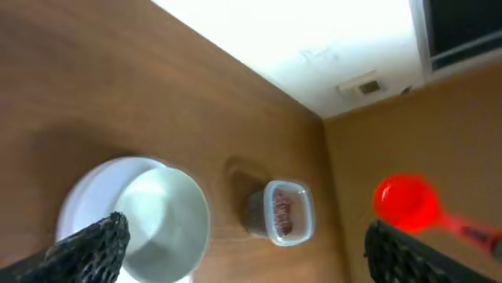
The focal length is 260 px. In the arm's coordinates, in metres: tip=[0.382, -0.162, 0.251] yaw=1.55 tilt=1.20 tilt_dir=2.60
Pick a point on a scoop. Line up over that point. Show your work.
Scoop: pixel (406, 204)
Spot straight below the gripper: (28, 255)
Offset right in the image ≈ 0.226 m
Offset up in the image ≈ 0.052 m
Image right, in the arm's axes = (cos(yaw), sin(yaw)) = (cos(1.55), sin(1.55)) = (0.021, 1.000)
Image up, in the arm's axes = (-sin(yaw), cos(yaw)) = (-1.000, 0.021)
Move = offset right × image right + offset up × image up = 0.226 × (0.021, 1.000) + 0.052 × (-1.000, 0.021) = (-0.047, 0.227) m
New position = tip + move = (0.382, -0.162) + (-0.047, 0.227) = (0.335, 0.065) m
Length of the move = √((-0.047)² + 0.227²) = 0.232 m
Lined up before the move (within 0.02 m)? 0.232 ≥ 0.02, so no
